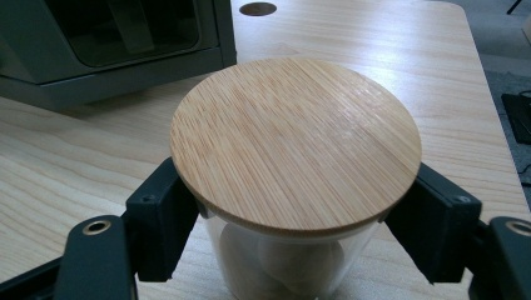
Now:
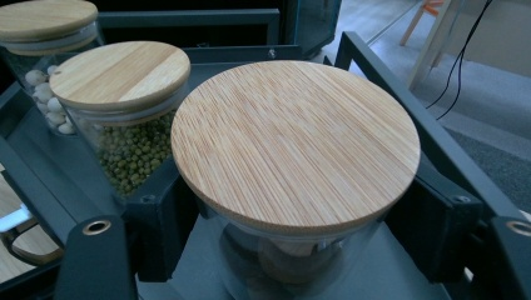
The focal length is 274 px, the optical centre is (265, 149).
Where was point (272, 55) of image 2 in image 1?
out of view
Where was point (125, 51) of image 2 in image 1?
out of view
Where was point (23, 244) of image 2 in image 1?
out of view
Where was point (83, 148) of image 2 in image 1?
out of view
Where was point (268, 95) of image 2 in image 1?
moved
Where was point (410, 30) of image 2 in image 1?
out of view
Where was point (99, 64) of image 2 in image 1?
out of view
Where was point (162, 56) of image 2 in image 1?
out of view
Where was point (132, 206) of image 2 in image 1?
on the gripper
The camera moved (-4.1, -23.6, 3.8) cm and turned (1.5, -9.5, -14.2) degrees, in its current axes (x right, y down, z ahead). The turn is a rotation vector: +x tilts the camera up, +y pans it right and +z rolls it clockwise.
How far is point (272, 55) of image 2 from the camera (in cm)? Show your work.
In image 1: out of view, so can't triangulate
Depth: about 32.3 cm
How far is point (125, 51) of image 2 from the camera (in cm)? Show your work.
In image 1: out of view, so can't triangulate
Depth: about 16.1 cm
